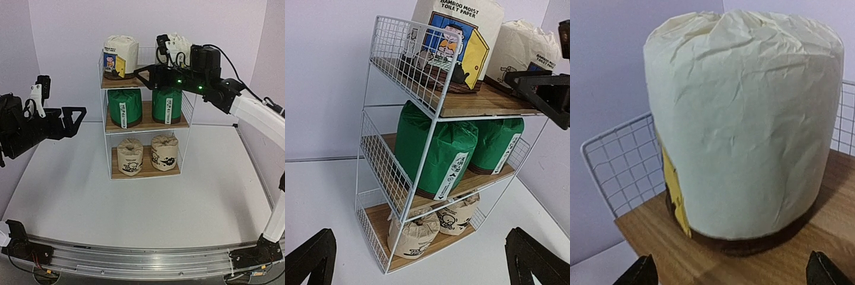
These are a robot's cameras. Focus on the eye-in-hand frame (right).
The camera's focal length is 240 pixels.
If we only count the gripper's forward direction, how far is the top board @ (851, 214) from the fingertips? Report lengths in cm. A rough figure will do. Roughly 5 cm
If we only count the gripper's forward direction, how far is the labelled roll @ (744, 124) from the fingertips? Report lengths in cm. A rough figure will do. Roughly 3 cm
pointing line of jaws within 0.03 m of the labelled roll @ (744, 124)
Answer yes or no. No
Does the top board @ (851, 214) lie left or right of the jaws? Right
